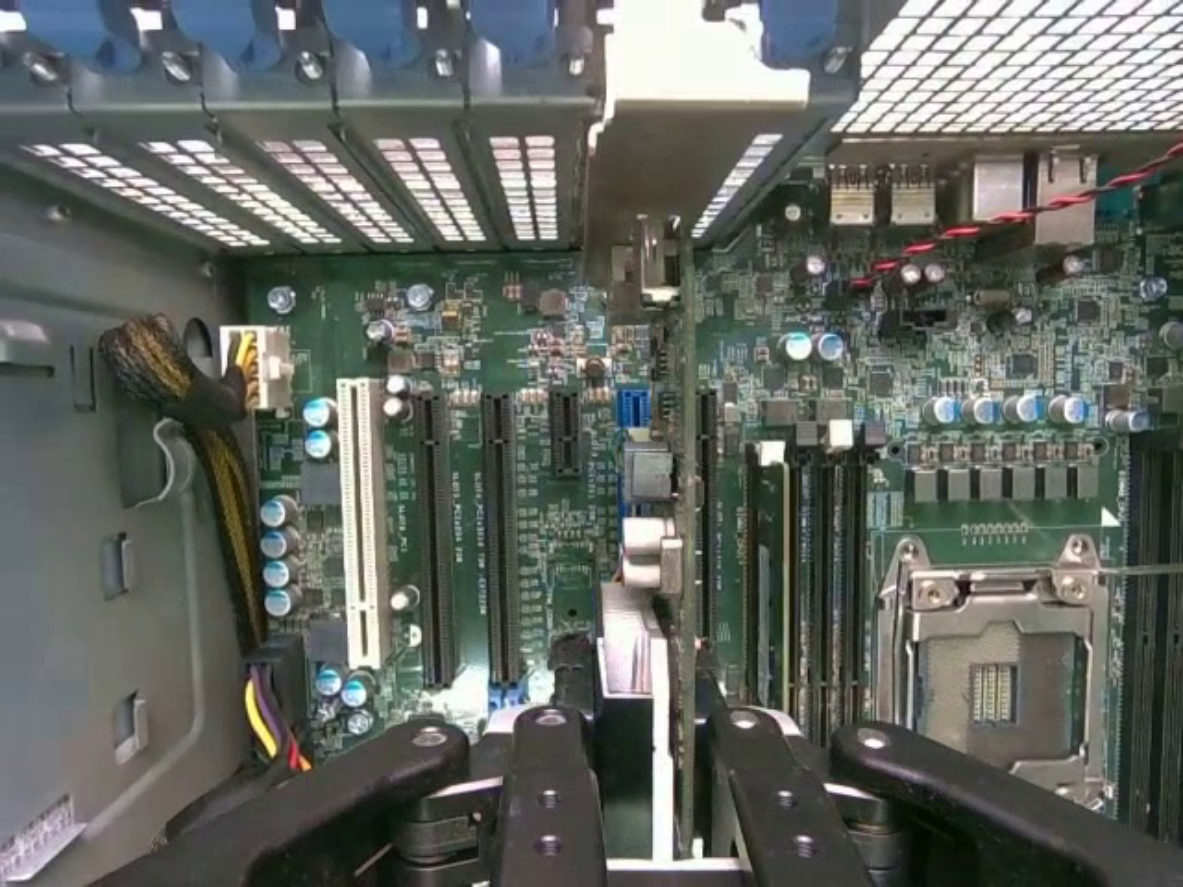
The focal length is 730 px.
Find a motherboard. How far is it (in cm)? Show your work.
Pixel: (917, 531)
Endpoints: (259, 483), (1162, 509)
Span in the image = √((1162 − 259)² + (509 − 483)²) = 903 px
Actual span ≈ 28.4 cm
Distance from the camera = focal length × actual span / span in the image = 730 × 28.4 / 903 = 23.0 cm
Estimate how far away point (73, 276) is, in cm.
15.1
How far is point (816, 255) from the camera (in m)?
0.221
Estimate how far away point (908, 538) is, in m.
0.229
